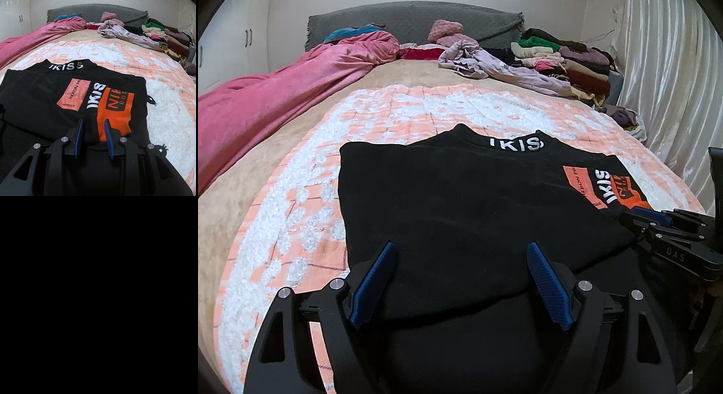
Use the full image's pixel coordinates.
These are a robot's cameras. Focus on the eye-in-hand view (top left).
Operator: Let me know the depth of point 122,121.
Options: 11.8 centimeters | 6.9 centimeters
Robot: 11.8 centimeters
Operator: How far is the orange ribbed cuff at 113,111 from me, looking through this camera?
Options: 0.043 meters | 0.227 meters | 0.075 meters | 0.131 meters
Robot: 0.131 meters
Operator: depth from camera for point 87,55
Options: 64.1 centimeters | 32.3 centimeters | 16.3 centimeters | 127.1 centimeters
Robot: 32.3 centimeters
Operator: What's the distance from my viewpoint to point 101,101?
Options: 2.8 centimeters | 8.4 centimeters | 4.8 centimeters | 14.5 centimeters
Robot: 14.5 centimeters
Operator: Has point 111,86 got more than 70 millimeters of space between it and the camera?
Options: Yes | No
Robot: Yes
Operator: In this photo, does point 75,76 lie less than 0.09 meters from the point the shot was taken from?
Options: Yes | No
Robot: No
